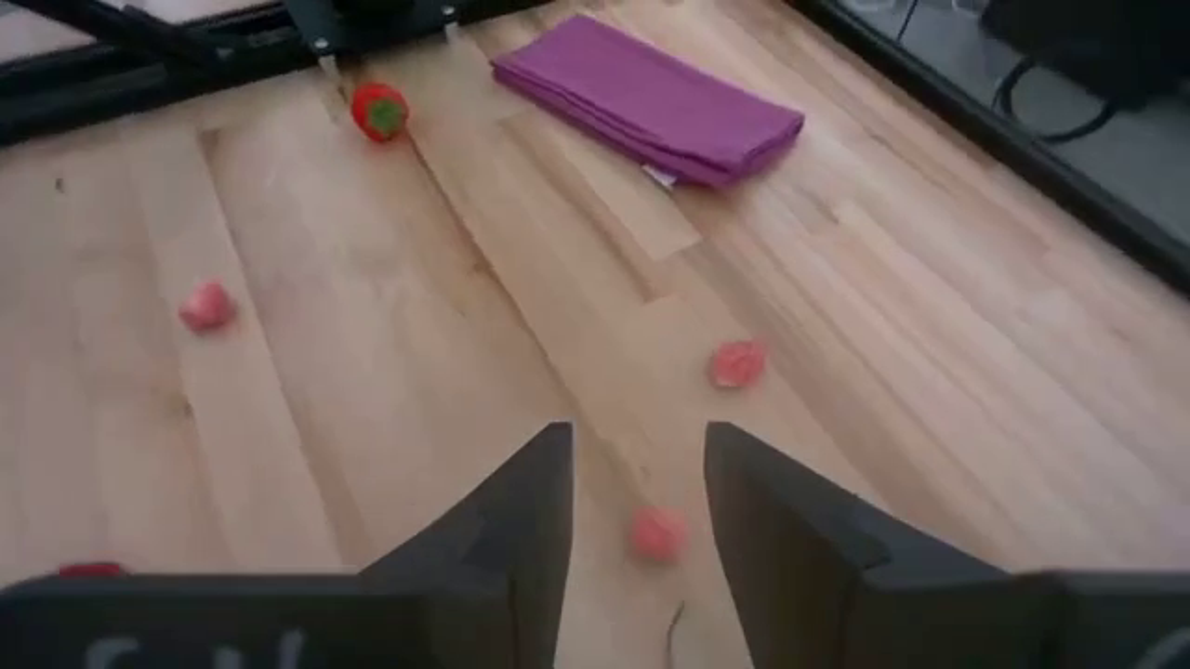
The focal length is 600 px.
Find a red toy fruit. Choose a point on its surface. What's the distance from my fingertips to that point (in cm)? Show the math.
Where the fingertips would meet: pixel (649, 438), depth ≈ 10.9 cm
Red toy fruit: pixel (378, 101), depth ≈ 42.2 cm
Ahead = object depth − fingertip depth = 42.2 − 10.9 = 31.3 cm
Right of the fingertips ≈ -16.0 cm
Down from the fingertips ≈ -18.3 cm
Total distance = √(ahead² + right² + down²) = √(31.3² + (-16.0)² + (-18.3)²) = 39.6 cm
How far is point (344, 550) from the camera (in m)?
0.286
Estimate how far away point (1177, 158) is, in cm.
178.1
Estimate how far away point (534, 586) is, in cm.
6.8
